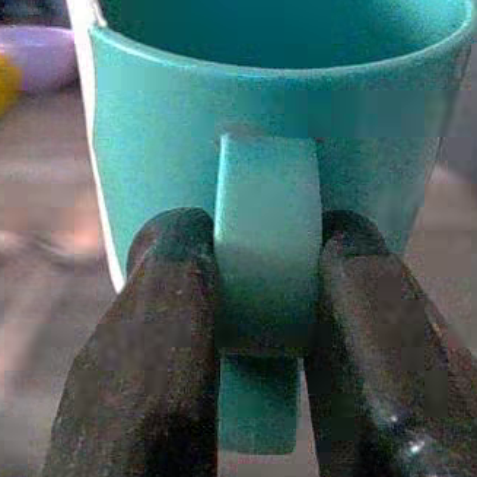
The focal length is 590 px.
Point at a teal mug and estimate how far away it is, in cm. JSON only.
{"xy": [270, 79], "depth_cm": 8.6}
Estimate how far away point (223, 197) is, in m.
0.08
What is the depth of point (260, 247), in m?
0.08
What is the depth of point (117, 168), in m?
0.12
